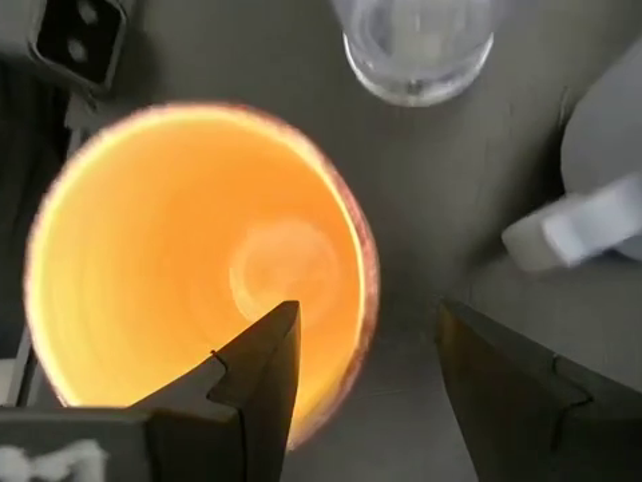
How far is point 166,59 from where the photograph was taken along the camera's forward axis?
0.219 m

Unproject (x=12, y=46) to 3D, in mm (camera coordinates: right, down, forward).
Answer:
(-129, -81, 179)

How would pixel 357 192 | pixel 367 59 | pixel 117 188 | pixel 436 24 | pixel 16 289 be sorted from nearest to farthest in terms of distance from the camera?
1. pixel 117 188
2. pixel 436 24
3. pixel 367 59
4. pixel 357 192
5. pixel 16 289

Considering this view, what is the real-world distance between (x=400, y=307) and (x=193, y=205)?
0.330ft

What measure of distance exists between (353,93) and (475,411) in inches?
6.24

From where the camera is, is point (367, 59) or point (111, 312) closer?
point (111, 312)

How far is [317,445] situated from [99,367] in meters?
0.116

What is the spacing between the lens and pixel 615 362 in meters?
0.176

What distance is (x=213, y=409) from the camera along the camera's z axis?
56mm

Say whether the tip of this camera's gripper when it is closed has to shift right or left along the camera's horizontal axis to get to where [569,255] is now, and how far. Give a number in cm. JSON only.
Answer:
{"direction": "right", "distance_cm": 5.3}

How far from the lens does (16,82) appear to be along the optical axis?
54.1 centimetres

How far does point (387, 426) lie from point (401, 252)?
0.078 m

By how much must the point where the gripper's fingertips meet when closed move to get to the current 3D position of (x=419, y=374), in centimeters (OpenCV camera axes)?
(3.2, 4.0, 8.0)

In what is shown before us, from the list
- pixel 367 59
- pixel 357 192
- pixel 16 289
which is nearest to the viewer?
pixel 367 59

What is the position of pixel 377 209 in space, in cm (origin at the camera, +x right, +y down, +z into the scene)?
(2.6, -1.4, 19.7)

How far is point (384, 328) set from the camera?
19.3cm

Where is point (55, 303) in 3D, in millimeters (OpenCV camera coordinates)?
(-67, 16, 108)

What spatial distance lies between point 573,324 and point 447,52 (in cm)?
12.3

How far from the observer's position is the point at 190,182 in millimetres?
136

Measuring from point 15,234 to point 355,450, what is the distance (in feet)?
1.621

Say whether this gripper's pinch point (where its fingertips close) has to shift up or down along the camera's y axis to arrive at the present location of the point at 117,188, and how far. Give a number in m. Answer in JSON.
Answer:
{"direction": "up", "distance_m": 0.033}

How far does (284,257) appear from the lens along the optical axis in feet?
0.647

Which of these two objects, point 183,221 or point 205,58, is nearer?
point 183,221

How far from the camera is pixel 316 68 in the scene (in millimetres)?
206

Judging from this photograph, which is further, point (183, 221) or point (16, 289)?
point (16, 289)

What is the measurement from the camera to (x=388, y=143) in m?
0.198

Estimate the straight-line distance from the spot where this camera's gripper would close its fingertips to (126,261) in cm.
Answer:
7.6
